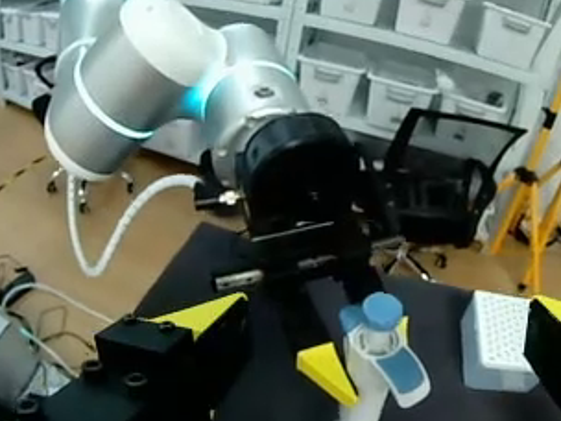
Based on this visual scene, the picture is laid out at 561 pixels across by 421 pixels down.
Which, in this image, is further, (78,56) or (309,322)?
(78,56)

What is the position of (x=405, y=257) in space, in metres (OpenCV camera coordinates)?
(0.552, 0.218, 1.685)

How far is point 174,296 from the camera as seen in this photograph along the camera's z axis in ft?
1.755

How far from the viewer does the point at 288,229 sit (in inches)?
9.92

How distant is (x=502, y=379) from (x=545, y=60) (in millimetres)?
1538

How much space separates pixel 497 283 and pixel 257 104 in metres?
1.778

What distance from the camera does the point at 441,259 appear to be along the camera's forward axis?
69.67 inches

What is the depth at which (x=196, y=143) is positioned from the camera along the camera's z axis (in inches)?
81.24

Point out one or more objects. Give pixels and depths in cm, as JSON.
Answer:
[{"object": "pipette", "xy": [375, 370], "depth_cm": 16.7}]

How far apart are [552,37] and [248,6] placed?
1.402 metres

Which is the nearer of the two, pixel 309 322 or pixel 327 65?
pixel 309 322

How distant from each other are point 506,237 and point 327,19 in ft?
5.055

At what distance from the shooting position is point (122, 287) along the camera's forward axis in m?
1.490

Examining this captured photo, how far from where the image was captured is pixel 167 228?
180.8cm

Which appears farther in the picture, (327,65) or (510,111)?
(510,111)

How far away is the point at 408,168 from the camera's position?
1308 millimetres

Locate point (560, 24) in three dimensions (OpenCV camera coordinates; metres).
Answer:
(1.217, -0.837, 1.267)

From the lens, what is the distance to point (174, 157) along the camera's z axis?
7.682 ft
